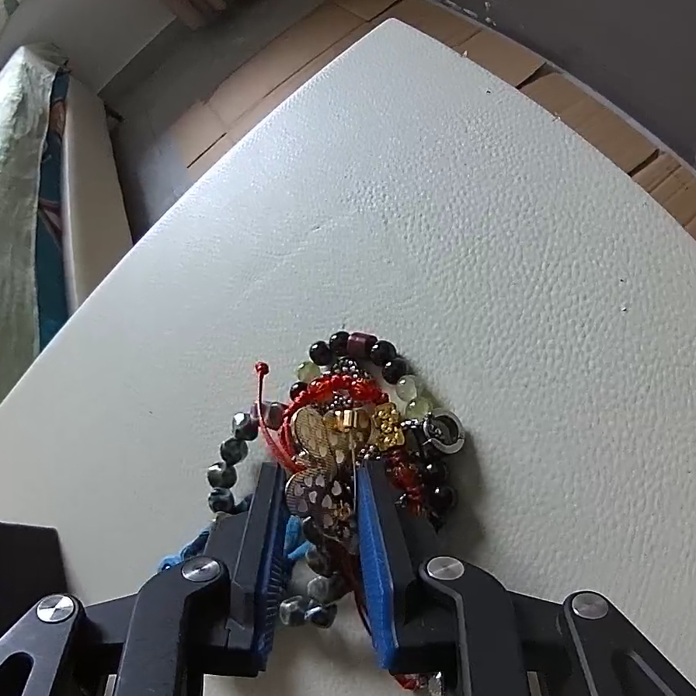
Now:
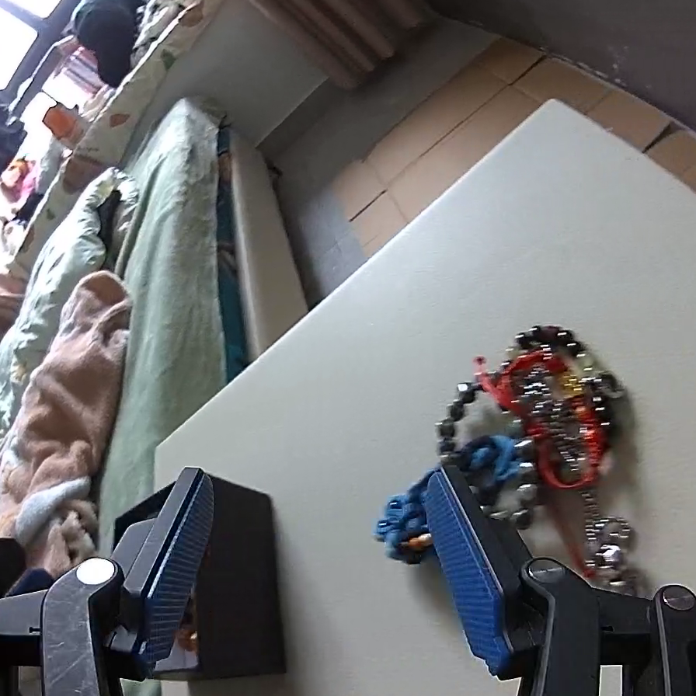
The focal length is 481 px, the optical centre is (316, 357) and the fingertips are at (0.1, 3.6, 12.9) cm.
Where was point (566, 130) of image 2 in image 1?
[405, 53]
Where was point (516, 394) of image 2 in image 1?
[306, 440]
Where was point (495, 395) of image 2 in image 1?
[277, 442]
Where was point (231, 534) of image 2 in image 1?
[9, 586]
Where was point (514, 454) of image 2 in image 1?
[304, 531]
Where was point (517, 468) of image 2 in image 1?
[308, 550]
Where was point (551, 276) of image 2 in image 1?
[368, 250]
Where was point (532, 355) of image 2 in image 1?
[332, 378]
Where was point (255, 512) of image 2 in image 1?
[37, 555]
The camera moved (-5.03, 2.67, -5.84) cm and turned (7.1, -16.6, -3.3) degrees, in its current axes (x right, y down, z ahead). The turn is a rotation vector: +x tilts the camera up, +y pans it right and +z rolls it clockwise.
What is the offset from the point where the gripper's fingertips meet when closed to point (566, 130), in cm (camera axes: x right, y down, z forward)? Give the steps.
In image 1: (405, 53)
Lens distortion: too large to triangulate
Estimated depth ≈ 23.4 cm
Right of the camera ≈ 14.9 cm
Down from the camera ≈ -13.5 cm
Offset = (right, down, depth) - fingertips = (14.9, -13.5, 23.4) - (0.1, 3.6, 12.9) = (14.8, -17.1, 10.5) cm
Is that point where the fingertips would close? no
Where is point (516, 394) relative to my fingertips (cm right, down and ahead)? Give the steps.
In image 1: (306, 440)
Lens distortion: small
Corrected for the turn = (306, 440) rotated by (-7.1, 16.6, 3.3) degrees = (444, 511)
Parallax in y = 511 - 394 = 117 px
Pixels from centre = 511 - 357 = 154 px
Depth = (focal length * move down - pixels from centre * move ahead) / parallax = (481 * 2.67 - 154 * (-5.84)) / 117 = (1284.27 - (-899.36)) / 117 = 2183.63 / 117 = 18.7 cm
Right of the camera ≈ 8.3 cm
Down from the camera ≈ 1.5 cm
Offset = (right, down, depth) - fingertips = (8.3, 1.5, 18.7) - (0.1, 3.6, 12.9) = (8.2, -2.1, 5.8) cm
Is that point where the fingertips would close? no
